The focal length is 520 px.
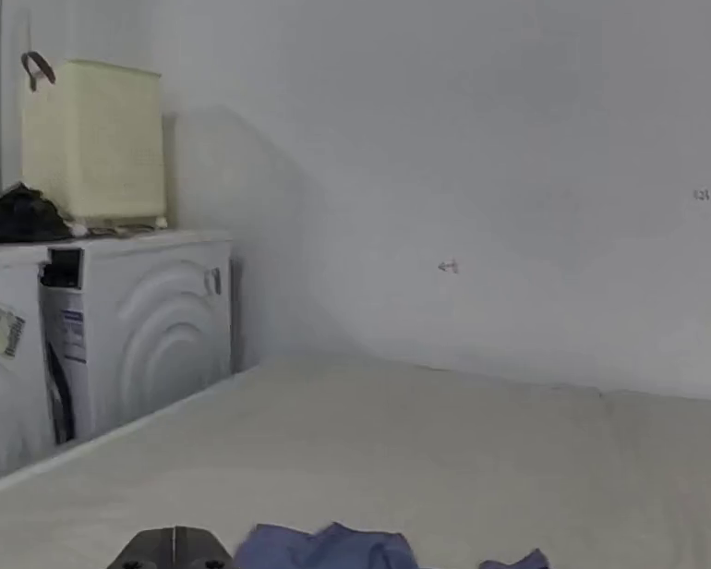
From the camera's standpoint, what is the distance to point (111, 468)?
695 millimetres

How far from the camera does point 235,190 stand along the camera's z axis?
5.191 ft

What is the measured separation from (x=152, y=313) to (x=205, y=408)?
0.313m

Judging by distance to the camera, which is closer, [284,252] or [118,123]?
[118,123]

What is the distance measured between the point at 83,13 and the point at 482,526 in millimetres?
2137

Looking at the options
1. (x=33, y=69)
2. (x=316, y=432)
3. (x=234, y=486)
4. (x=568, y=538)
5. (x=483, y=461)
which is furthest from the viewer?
(x=33, y=69)

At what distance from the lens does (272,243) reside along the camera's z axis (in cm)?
156.0

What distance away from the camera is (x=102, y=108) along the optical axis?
4.128 feet

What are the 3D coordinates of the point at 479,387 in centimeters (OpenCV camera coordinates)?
(29.1, 22.6, 119.2)

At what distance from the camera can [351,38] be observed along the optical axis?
1385 millimetres

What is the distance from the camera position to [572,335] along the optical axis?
127.0 centimetres

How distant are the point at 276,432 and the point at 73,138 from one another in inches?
36.03

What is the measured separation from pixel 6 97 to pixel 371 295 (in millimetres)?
1469

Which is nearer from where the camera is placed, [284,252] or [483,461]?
[483,461]

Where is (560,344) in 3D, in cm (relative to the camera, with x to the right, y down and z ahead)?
(52.2, 13.9, 128.4)

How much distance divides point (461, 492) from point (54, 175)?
4.002ft

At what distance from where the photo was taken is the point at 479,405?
1.065m

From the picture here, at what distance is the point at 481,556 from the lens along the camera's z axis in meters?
0.567

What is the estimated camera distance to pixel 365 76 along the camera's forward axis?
1390mm

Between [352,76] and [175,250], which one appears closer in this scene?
[175,250]

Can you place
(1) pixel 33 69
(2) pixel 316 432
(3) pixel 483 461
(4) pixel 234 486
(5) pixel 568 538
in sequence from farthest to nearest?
(1) pixel 33 69, (2) pixel 316 432, (3) pixel 483 461, (4) pixel 234 486, (5) pixel 568 538

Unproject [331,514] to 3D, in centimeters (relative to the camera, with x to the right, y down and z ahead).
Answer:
(-1.6, 29.2, 63.9)

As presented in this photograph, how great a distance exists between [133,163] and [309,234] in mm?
550
